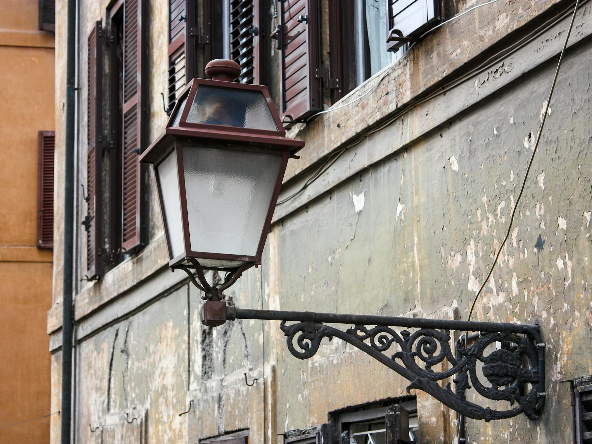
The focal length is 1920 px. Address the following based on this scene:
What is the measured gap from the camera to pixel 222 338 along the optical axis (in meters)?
11.1

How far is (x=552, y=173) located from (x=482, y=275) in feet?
2.48

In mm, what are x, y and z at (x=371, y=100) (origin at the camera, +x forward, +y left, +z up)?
(8306, -326, 525)

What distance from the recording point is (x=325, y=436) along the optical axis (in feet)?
27.8

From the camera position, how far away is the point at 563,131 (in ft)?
19.9

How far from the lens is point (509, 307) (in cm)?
647

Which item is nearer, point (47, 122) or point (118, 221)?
point (118, 221)

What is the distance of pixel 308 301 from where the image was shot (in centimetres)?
924

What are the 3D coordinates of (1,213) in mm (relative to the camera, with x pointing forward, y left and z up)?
(23411, 3582, 108)

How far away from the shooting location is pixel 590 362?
5.69m

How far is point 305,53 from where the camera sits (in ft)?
30.5

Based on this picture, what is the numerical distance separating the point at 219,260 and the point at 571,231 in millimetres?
1123

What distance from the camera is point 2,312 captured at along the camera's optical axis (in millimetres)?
22832

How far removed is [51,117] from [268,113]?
18.2m

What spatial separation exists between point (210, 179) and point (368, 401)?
2.45 m

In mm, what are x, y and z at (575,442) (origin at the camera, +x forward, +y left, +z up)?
(5620, -817, -644)

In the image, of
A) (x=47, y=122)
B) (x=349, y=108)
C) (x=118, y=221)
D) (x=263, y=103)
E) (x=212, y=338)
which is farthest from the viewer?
(x=47, y=122)

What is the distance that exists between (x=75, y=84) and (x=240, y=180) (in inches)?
481

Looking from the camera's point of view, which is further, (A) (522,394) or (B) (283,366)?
(B) (283,366)

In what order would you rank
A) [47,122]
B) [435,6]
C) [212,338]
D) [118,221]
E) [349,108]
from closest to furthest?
[435,6], [349,108], [212,338], [118,221], [47,122]

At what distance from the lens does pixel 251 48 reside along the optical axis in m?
10.7

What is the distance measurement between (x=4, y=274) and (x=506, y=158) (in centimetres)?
1687
